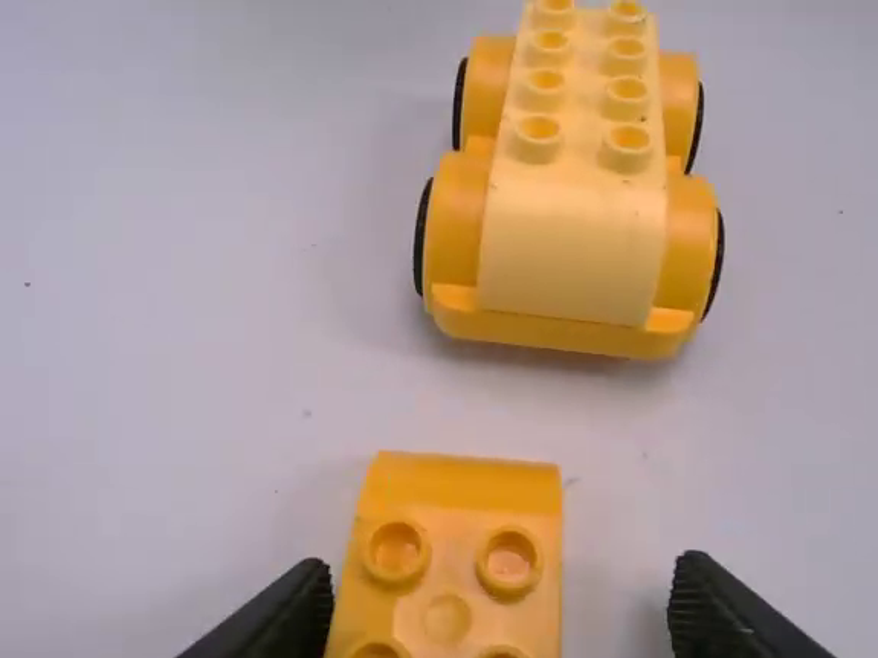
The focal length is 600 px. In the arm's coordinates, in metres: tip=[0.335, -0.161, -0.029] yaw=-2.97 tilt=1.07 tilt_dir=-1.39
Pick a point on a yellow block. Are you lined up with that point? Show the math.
Yellow block: pixel (443, 645)
Going straight down, the gripper lands at: (504, 588)
Error right in the image ≈ -0.008 m
Error up in the image ≈ -0.011 m
Image right, in the arm's axes = (cos(yaw), sin(yaw)) = (cos(-2.97), sin(-2.97)) = (-0.985, -0.171)
Image up, in the arm's axes = (-sin(yaw), cos(yaw)) = (0.171, -0.985)
Move = error right * image right + error up * image up = -0.008 * (-0.985, -0.171) + (-0.011) * (0.171, -0.985) = (0.006, 0.012) m
New position = tip + move = (0.335, -0.161) + (0.006, 0.012) = (0.341, -0.149) m
Length of the move = sqrt(0.006^2 + 0.012^2) = 0.013 m
Lined up (within 0.02 m)? 0.013 < 0.02, so yes
